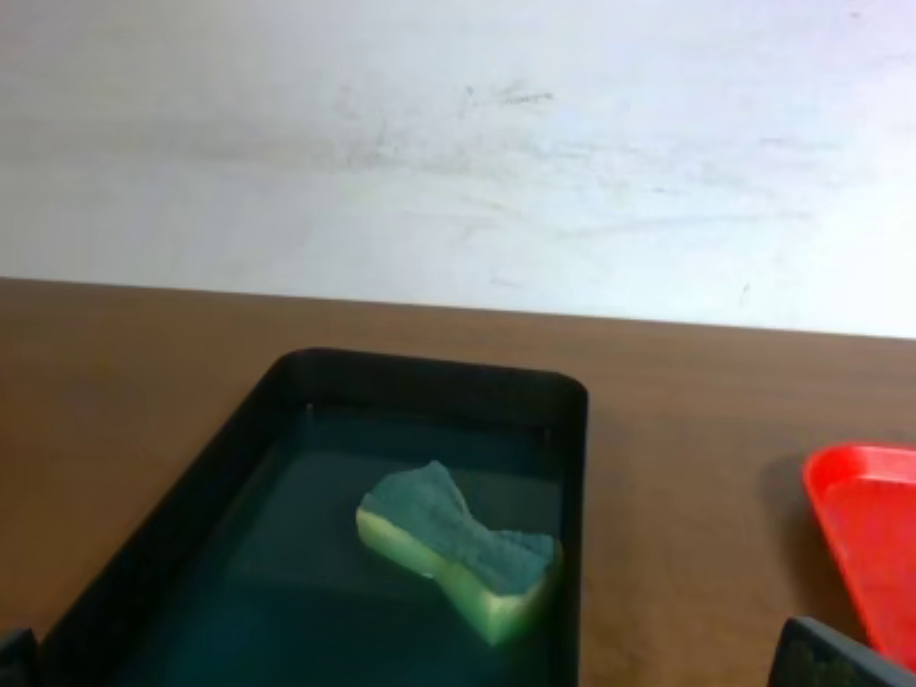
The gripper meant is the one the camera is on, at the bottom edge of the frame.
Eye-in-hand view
The lateral move that lines the hand up with the black tray at pixel (259, 660) is 65 mm to the left.
The along-axis distance from the fingertips to the black tray at pixel (259, 660) works out to 157 mm.
From the fingertips, the distance to the green sponge comes to 227 mm.
